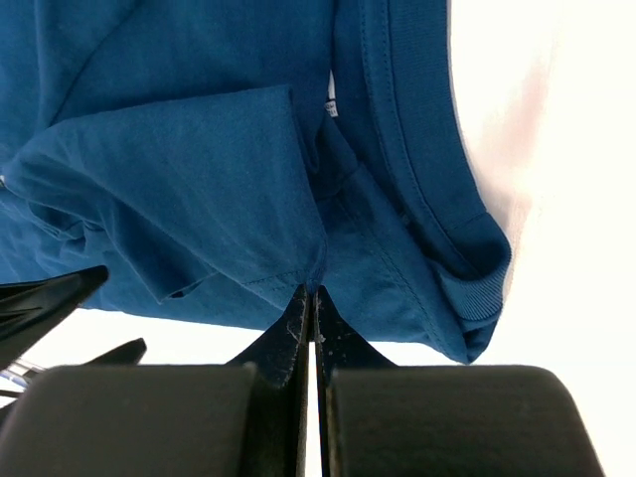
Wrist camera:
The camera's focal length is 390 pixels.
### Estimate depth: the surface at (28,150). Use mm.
~174 mm

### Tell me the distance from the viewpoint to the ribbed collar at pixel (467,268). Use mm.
~140 mm

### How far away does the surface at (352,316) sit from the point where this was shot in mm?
~179 mm

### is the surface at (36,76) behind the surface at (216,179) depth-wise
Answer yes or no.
yes

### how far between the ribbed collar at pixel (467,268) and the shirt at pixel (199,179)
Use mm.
~104 mm

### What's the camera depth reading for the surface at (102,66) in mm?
~162 mm

